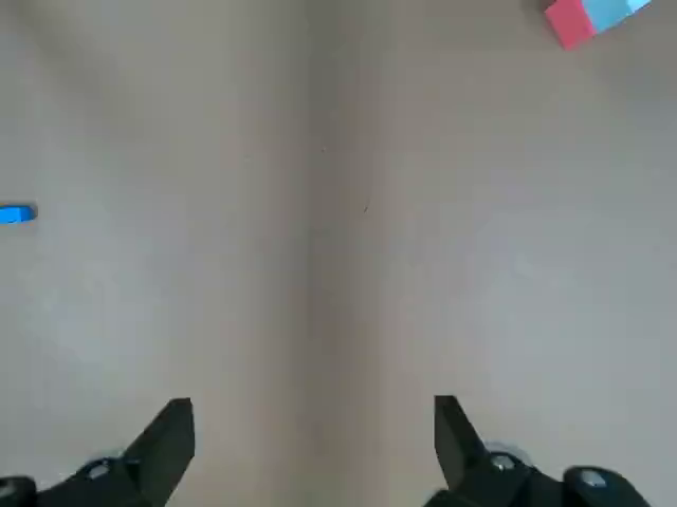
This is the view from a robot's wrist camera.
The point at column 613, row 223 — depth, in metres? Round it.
0.55 metres
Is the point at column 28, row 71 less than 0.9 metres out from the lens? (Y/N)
Y
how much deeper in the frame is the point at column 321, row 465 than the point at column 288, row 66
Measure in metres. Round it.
0.08 metres
